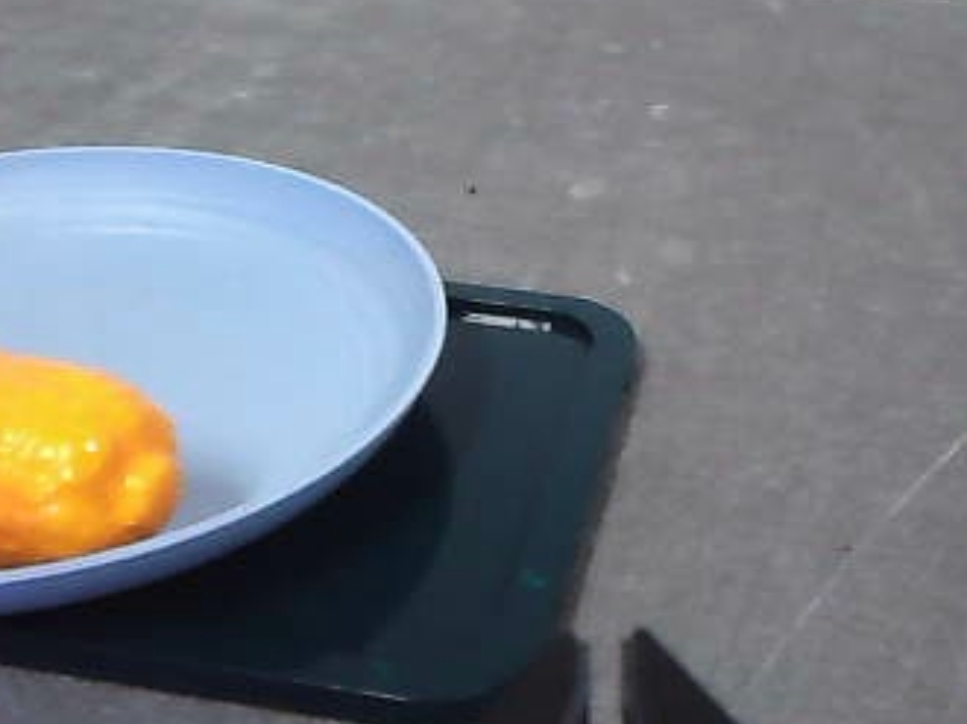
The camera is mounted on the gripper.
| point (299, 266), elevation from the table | 17 mm |
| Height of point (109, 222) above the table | 18 mm |
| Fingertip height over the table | 122 mm |
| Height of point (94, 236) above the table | 15 mm |
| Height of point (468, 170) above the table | 0 mm |
